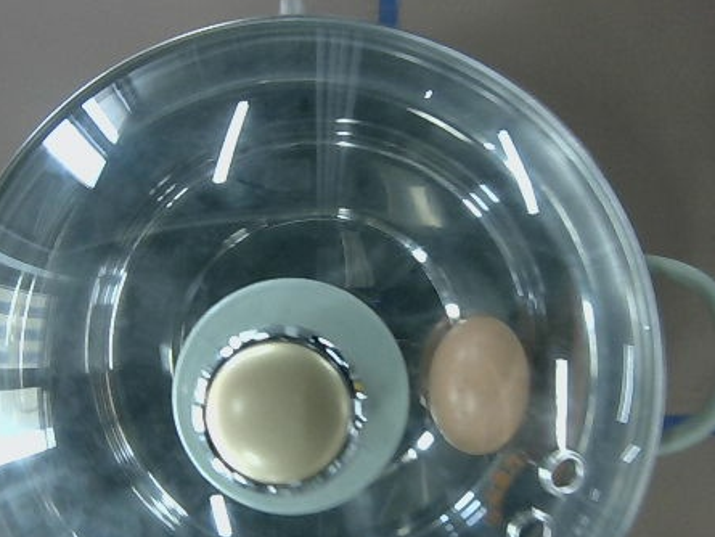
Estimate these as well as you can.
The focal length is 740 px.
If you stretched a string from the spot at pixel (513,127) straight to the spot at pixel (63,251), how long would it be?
0.172 meters.
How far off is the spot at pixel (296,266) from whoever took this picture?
0.342 meters.
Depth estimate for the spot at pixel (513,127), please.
0.254 meters.
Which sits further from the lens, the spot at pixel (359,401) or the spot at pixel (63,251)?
The spot at pixel (63,251).
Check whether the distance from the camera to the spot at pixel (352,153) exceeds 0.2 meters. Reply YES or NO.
YES.
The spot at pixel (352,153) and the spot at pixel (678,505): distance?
0.246 meters.
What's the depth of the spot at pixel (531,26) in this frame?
0.379 meters.
